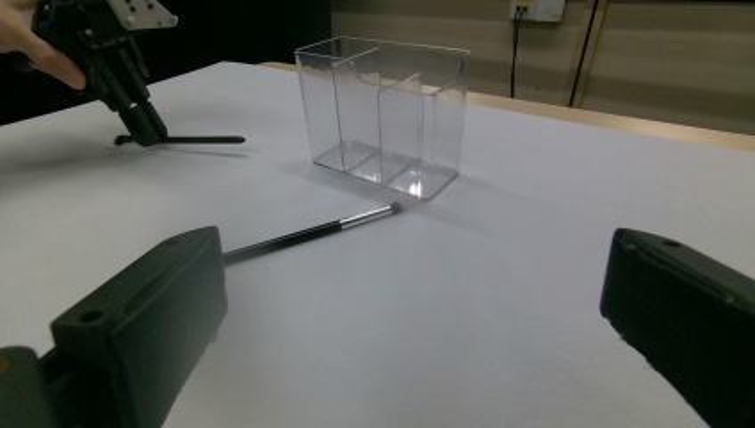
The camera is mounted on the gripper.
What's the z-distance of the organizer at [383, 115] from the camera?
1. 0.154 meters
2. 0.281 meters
2.
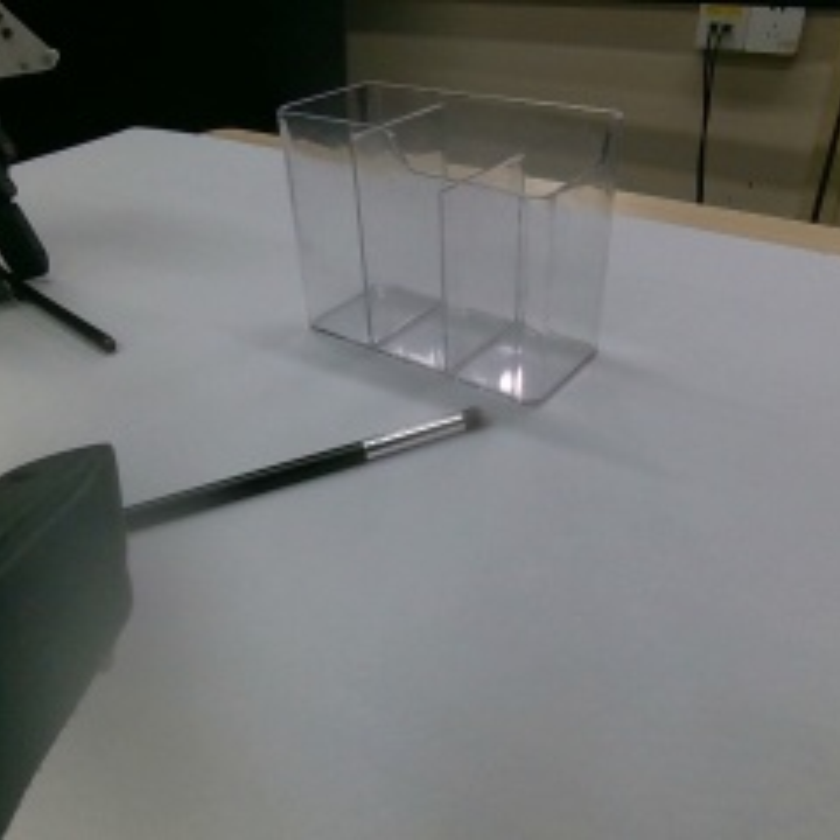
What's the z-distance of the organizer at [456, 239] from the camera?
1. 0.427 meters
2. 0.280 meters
2.
